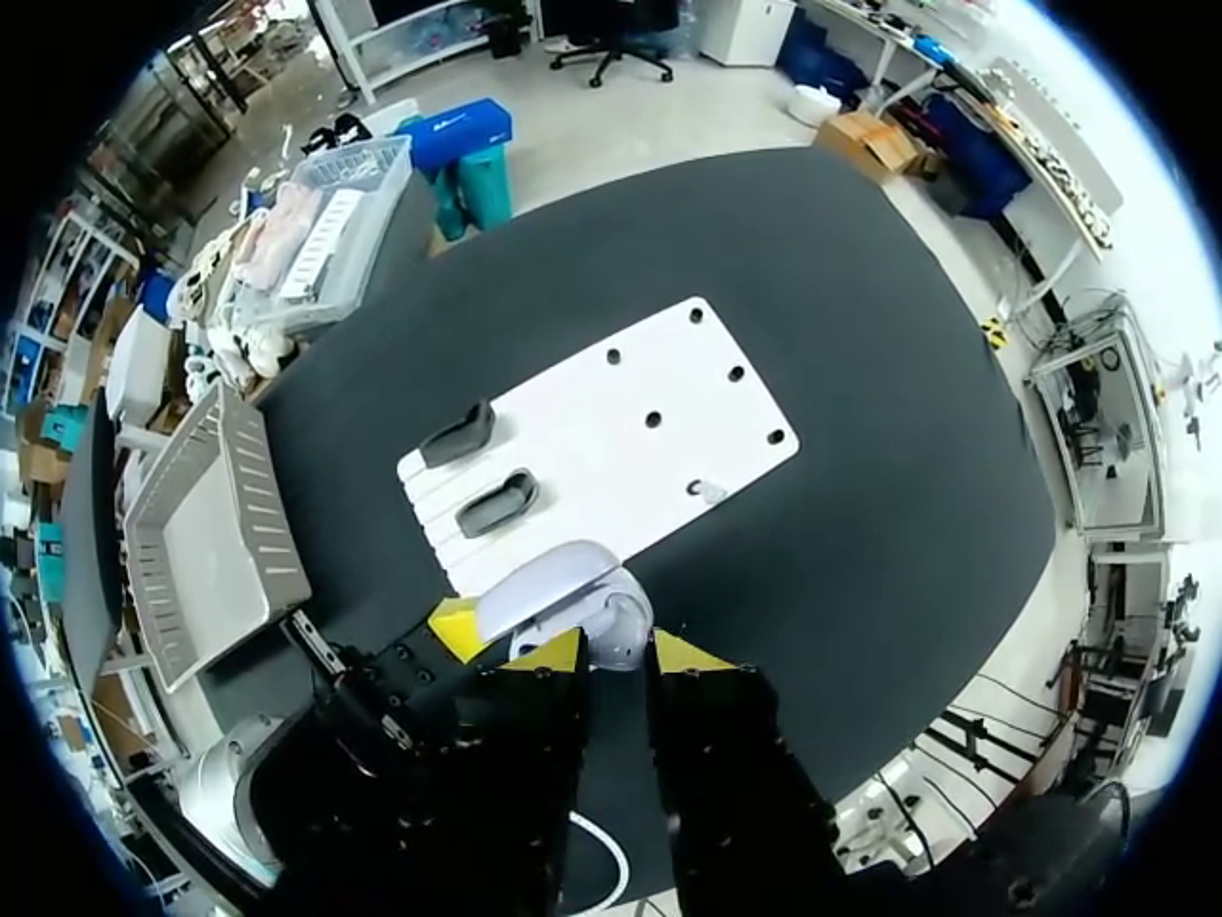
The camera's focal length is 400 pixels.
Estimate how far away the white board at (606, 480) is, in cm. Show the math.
Actual size ≈ 15.8 cm
Edges: (543, 373), (646, 548)
Apparent size = √((646 - 543)² + (548 - 373)²) = 203 px
Depth = focal length · actual size / apparent size = 400 · 15.8 / 203 = 31.1 cm
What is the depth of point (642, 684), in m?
0.294
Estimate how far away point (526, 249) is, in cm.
33.5
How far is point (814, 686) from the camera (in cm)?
29.5
